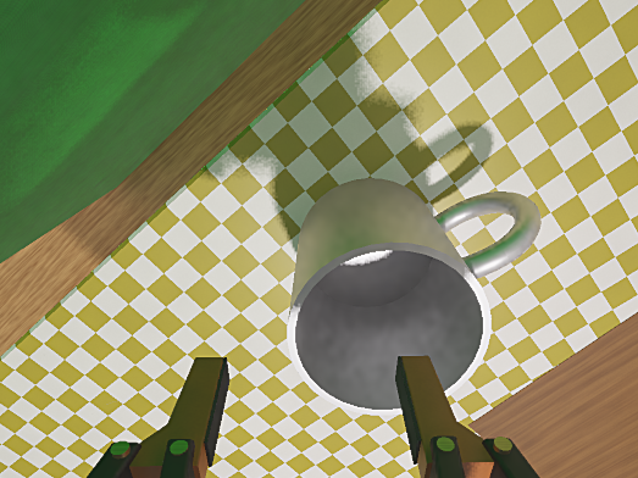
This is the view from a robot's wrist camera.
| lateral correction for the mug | right |
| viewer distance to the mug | 0.270 m |
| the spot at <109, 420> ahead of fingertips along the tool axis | 0.106 m |
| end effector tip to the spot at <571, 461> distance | 0.273 m |
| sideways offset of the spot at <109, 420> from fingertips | left: 0.140 m |
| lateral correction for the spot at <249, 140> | left: 0.031 m |
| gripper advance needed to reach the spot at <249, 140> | 0.122 m |
